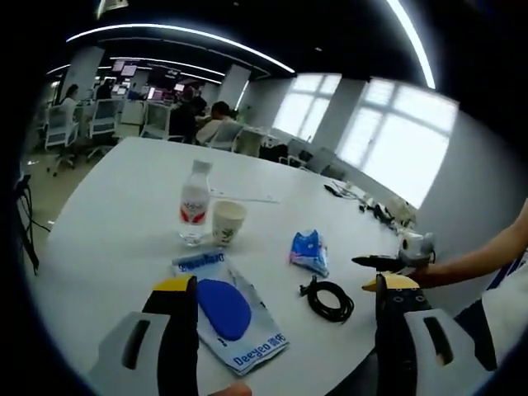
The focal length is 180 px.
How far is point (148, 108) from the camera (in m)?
1.390
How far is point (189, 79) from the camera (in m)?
4.345
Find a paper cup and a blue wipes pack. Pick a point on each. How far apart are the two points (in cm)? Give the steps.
Paper cup: at (228, 214), depth ≈ 34.2 cm
Blue wipes pack: at (308, 247), depth ≈ 45.8 cm
Offset across the image ≈ 20.7 cm
Depth offset = 45.8 - 34.2 = 11.6 cm
Straight-line distance = √(offset across the image² + depth offset²) = √(20.7² + 11.6²) = 23.7 cm
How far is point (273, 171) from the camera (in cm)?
106.4
